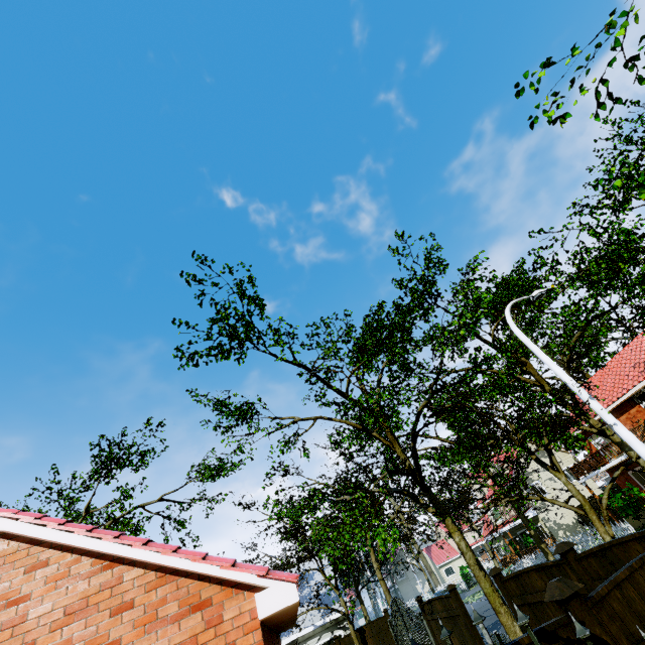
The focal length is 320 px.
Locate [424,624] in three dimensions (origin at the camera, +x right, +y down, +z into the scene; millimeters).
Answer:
(4034, 11904, 12719)

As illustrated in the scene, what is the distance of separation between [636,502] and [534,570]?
2279 cm

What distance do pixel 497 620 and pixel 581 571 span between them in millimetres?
19094

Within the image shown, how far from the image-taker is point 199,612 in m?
4.85

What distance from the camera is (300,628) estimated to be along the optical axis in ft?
56.0

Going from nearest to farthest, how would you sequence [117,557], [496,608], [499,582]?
[117,557] < [499,582] < [496,608]

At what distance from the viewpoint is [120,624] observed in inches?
185

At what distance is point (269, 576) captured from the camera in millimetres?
4957

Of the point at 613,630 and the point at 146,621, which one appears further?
the point at 146,621

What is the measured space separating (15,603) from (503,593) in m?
9.82

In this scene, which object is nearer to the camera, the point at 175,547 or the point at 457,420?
the point at 175,547

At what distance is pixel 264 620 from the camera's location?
197 inches

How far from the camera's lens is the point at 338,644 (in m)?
16.8

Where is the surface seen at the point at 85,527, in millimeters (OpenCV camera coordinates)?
(-3933, 3398, 5344)

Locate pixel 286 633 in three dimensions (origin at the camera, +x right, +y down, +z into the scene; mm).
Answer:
(-2007, 17444, 18094)

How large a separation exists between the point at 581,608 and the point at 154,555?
5.54 metres

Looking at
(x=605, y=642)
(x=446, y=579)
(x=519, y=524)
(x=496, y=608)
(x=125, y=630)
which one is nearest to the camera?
(x=605, y=642)

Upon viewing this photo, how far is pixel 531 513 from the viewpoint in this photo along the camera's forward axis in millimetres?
30562

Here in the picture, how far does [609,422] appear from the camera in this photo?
7.95 metres

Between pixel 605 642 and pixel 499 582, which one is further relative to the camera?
pixel 499 582

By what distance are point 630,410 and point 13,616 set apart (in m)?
32.4

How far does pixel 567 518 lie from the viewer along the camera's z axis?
3045cm

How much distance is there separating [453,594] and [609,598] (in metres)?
9.28
